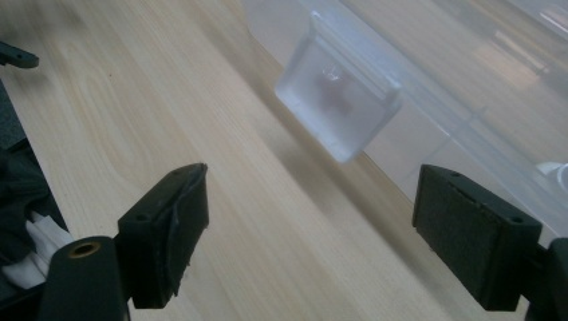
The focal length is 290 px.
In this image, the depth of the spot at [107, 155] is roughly 23.5 cm.
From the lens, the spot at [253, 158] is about 22.8 cm away.
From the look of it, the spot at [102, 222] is 21.4 cm from the camera.
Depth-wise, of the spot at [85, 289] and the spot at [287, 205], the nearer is the spot at [85, 289].
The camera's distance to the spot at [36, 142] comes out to 24.2 cm.
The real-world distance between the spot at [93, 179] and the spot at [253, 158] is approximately 12.7 cm.
